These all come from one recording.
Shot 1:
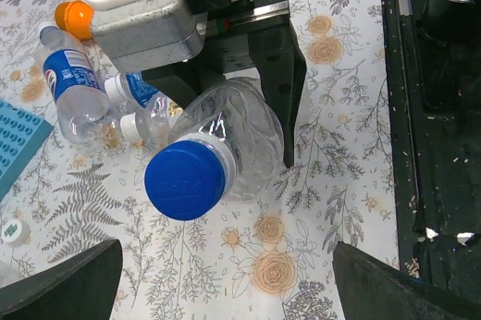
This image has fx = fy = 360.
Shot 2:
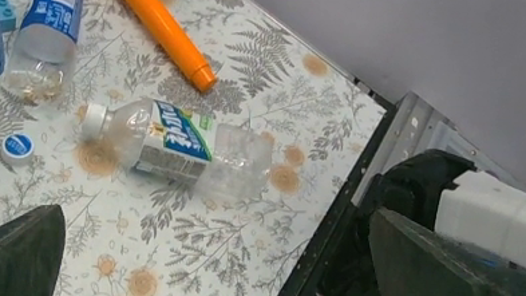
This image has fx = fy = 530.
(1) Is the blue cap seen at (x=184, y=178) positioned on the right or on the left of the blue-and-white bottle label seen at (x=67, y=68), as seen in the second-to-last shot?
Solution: right
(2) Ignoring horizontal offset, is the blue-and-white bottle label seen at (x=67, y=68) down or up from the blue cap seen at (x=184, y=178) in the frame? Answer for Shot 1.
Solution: up
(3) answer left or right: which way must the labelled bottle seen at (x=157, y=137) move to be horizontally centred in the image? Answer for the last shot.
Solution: right
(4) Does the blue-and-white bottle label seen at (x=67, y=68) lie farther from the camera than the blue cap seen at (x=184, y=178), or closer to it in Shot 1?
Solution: farther
